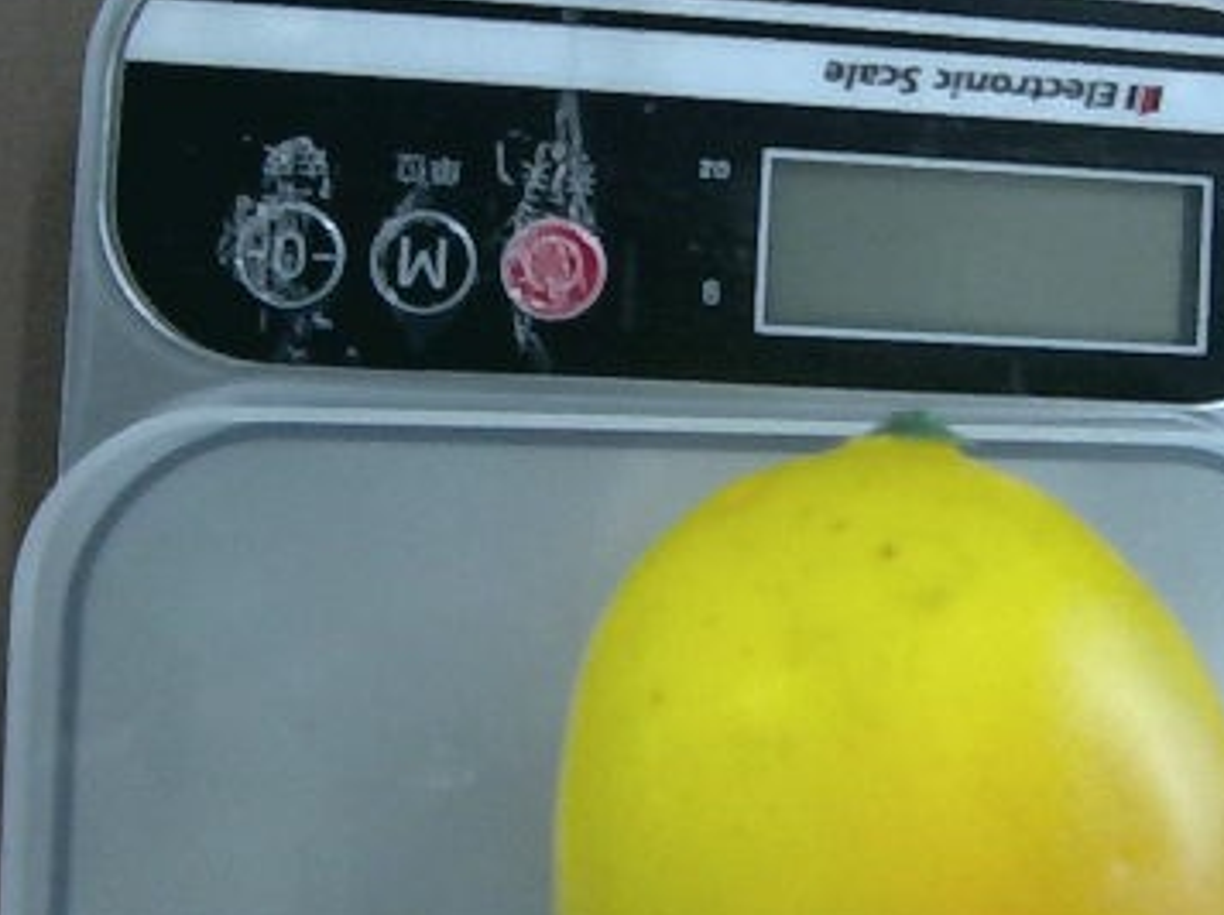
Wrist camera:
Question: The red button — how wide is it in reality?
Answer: 1.1 centimeters.

